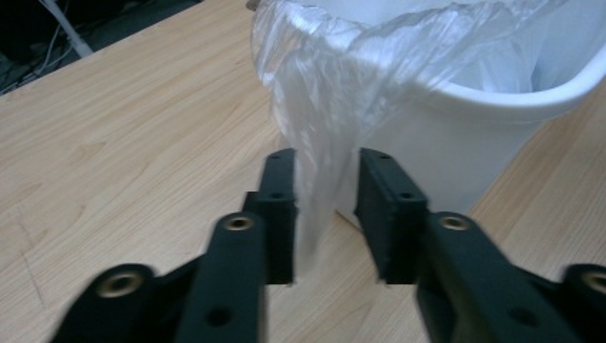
The point at x=27, y=207 and the bag @ x=322, y=86: which is further from the camera? Answer in a sentence. My answer is the point at x=27, y=207.
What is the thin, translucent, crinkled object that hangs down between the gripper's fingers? It is a translucent plastic bag.
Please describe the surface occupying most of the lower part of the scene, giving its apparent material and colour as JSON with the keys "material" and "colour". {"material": "wood or wood-effect", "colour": "light brown"}
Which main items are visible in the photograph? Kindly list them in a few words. White bin, plastic bag, black gripper fingers, cables
What's the depth to the point at x=56, y=76? Tell me briefly. Depth: 396mm.
Need the farther of the bin @ x=429, y=143 and the point at x=77, y=95 from the camera. Answer in a sentence. I'd go with the point at x=77, y=95.
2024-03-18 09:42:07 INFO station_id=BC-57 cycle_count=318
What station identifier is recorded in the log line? The recorded station identifier is BC-57.
